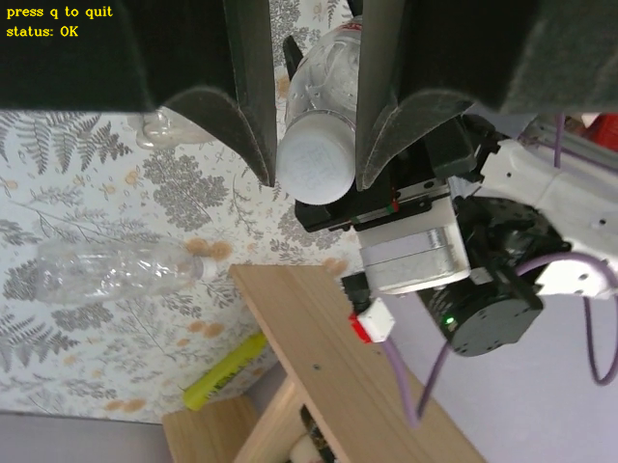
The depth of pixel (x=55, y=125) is 0.358 m.
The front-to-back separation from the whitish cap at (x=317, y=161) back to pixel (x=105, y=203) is 0.296 m.
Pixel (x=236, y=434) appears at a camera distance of 0.771 m.
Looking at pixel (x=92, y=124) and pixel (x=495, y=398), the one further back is pixel (x=495, y=398).
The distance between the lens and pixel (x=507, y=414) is 0.644 m.
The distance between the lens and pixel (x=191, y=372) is 0.707 m.
